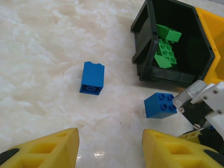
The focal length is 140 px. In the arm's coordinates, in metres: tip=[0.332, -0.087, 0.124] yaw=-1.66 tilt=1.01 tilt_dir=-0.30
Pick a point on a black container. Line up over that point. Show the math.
Black container: pixel (143, 49)
Where the gripper would land: (84, 148)
Gap right in the image ~ 0.076 m
Gap up in the image ~ 0.154 m
Image right, in the arm's axes = (cos(yaw), sin(yaw)) = (cos(-1.66), sin(-1.66)) = (-0.089, -0.996)
Image up, in the arm's axes = (-sin(yaw), cos(yaw)) = (0.996, -0.089)
Move = gap right * image right + gap up * image up = 0.076 * (-0.089, -0.996) + 0.154 * (0.996, -0.089) = (0.147, -0.089) m
Target = tip + move = (0.332, -0.087) + (0.147, -0.089) = (0.479, -0.176) m
Length of the move = sqrt(0.147**2 + (-0.089)**2) = 0.172 m
Already lined up (within 0.02 m)? 0.172 >= 0.02, so no
